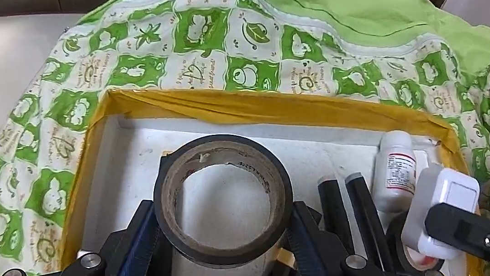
### Distance of the green-and-white patterned cloth at pixel (219, 26) relative to the black tape roll at pixel (212, 150) (millimeters)? Reply in plain English.
Looks like 136 millimetres.

### Determine whether the black tape roll at pixel (212, 150) is wider than 100 millimetres. Return a boolean.
False

### Of the green-and-white patterned cloth and the black tape roll at pixel (212, 150), which one is farther from the camera? Reply in plain English.
I'd go with the green-and-white patterned cloth.

